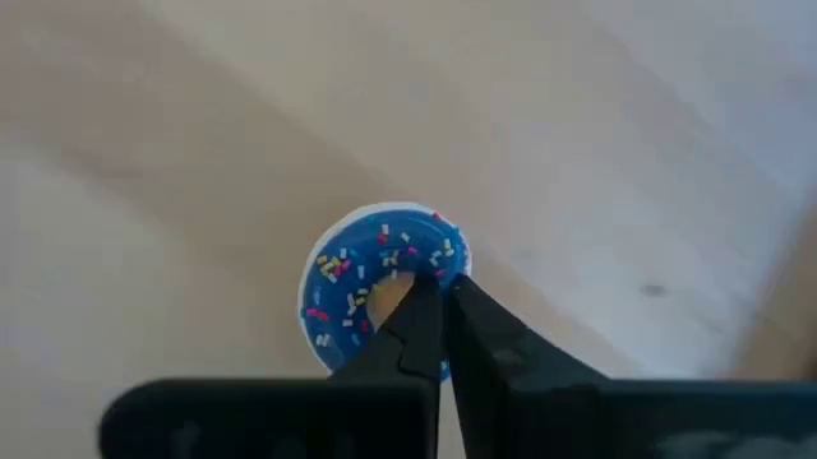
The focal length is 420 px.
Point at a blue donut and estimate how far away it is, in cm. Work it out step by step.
Position in the image: (392, 237)
Edges: (301, 323), (443, 218)
Size in the image = sqrt((443 - 301)**2 + (323 - 218)**2) = 177 px
Actual size ~ 4.5 cm
Distance from the camera = focal length * actual size / size in the image = 420 * 4.5 / 177 = 10.7 cm
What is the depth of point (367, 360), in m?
0.063
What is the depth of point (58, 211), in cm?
10.4
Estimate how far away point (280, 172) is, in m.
0.117
